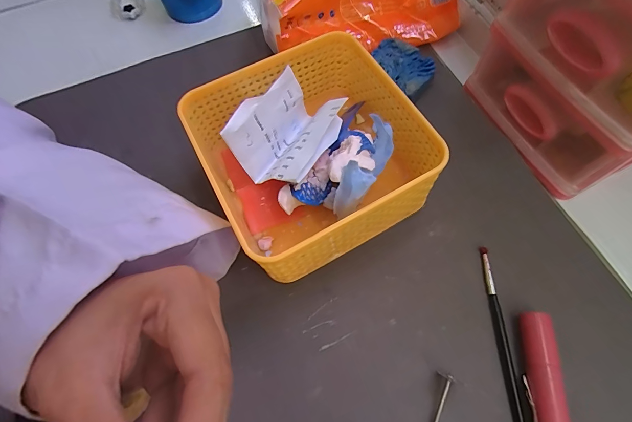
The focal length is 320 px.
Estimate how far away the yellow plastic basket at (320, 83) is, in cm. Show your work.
Edge pixels: (225, 215), (425, 115)
Physical size ≈ 15.3 cm
Size in pixels = √((425 − 225)² + (215 − 115)²) = 224 px
Depth = focal length × physical size / size in pixels = 320 × 15.3 / 224 = 21.9 cm
